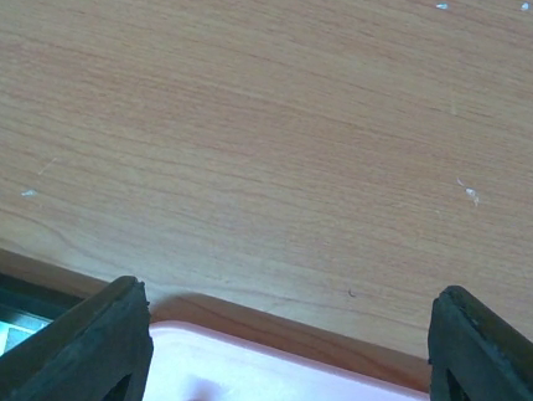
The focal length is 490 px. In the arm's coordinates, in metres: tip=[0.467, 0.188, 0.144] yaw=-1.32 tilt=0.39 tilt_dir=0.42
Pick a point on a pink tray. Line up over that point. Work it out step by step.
Pink tray: pixel (258, 391)
Where the gripper would land: (314, 194)
Error right in the picture ≈ -0.027 m
Error up in the picture ≈ -0.095 m
Picture right, in the arm's axes = (cos(yaw), sin(yaw)) = (cos(-1.32), sin(-1.32)) = (0.248, -0.969)
Picture up, in the arm's axes = (-sin(yaw), cos(yaw)) = (0.969, 0.248)
Move = error right × picture right + error up × picture up = -0.027 × (0.248, -0.969) + (-0.095) × (0.969, 0.248) = (-0.099, 0.003) m
Target = tip + move = (0.467, 0.188) + (-0.099, 0.003) = (0.368, 0.191) m
Length of the move = √((-0.099)² + 0.003²) = 0.099 m
Lined up before the move (within 0.02 m)? 0.099 ≥ 0.02, so no
